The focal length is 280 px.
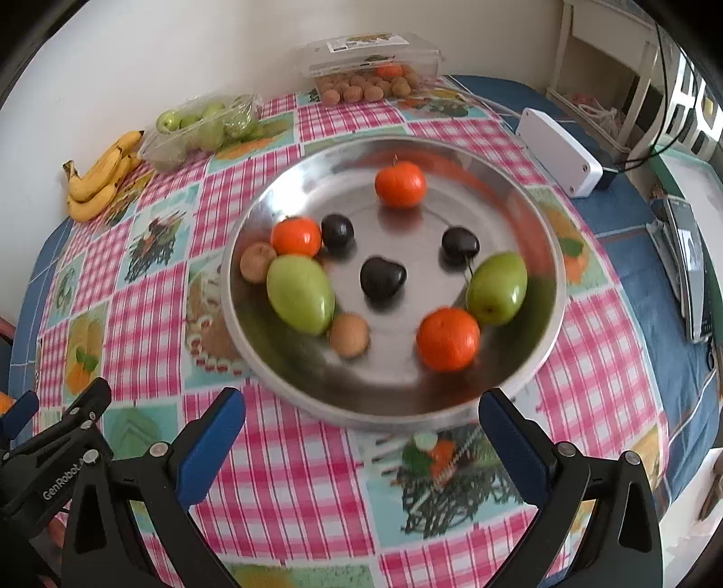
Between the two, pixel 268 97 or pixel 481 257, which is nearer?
pixel 481 257

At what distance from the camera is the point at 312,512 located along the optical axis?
0.133 meters

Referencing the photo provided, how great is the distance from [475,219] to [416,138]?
89 mm

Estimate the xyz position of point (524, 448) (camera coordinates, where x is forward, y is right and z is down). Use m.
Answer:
(0.065, 0.049, 0.041)

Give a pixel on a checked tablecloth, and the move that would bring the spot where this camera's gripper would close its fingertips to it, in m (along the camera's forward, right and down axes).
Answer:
(289, 489), offset (0.011, -0.044, 0.072)

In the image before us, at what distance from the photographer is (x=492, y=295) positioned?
145mm

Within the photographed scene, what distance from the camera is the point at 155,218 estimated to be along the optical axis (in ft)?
0.839

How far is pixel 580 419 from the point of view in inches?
5.22

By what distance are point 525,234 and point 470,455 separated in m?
0.157

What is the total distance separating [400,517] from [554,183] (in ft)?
1.069

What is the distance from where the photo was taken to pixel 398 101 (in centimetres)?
29.2

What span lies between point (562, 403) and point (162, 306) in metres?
0.325

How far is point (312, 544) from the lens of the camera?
12.3 centimetres

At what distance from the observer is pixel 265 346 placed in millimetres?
156

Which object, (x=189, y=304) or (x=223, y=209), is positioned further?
(x=223, y=209)

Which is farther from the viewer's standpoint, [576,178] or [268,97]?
[268,97]

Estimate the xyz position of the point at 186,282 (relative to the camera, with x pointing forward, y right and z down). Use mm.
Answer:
(210, -154, -25)

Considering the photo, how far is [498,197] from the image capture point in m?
0.190
